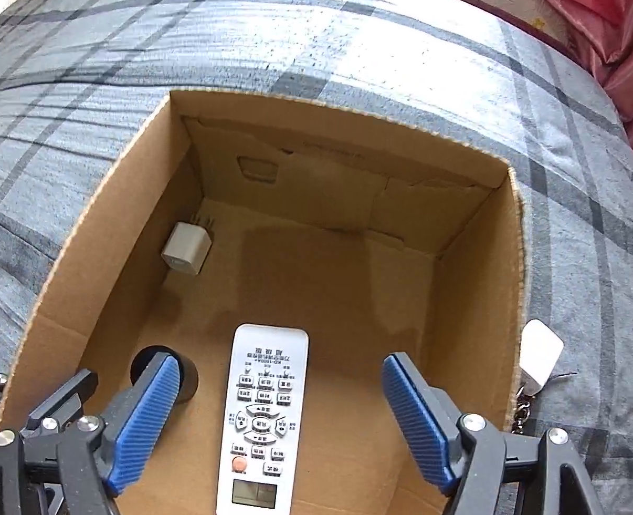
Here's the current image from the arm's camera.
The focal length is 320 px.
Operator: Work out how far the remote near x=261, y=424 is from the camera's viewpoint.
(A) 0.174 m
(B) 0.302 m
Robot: (A)
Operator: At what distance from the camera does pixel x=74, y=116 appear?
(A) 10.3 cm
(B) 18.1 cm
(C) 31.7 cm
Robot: (C)
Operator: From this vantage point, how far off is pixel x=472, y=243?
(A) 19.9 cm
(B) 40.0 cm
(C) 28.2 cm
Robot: (A)
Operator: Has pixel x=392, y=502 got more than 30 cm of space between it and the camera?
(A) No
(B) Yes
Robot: (A)
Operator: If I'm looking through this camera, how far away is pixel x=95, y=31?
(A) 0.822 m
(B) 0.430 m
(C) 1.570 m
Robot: (B)
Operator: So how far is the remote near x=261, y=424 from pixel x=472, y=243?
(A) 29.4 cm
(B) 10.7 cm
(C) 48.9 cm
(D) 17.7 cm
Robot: (D)
